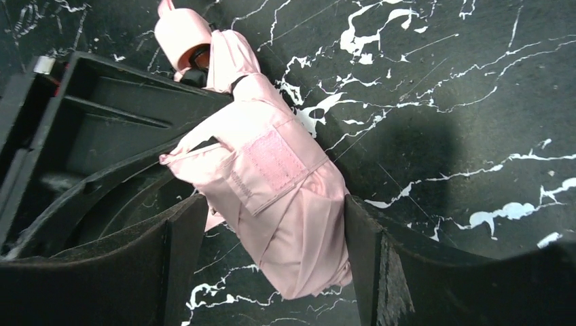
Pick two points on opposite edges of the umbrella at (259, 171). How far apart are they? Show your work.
Physical span ≈ 6.1 cm
Edge pixels: (210, 207), (310, 135)
Span in pixels = √((310 − 210)² + (207 − 135)²) = 123 px
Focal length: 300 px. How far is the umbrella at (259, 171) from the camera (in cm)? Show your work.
Distance = focal length × physical span ÷ span in pixels = 300 × 6.1 ÷ 123 = 14.9 cm
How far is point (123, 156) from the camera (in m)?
0.145
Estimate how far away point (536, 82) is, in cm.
13.7
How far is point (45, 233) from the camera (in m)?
0.127
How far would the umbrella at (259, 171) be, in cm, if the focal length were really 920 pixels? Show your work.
Distance = focal length × physical span ÷ span in pixels = 920 × 6.1 ÷ 123 = 45.6 cm
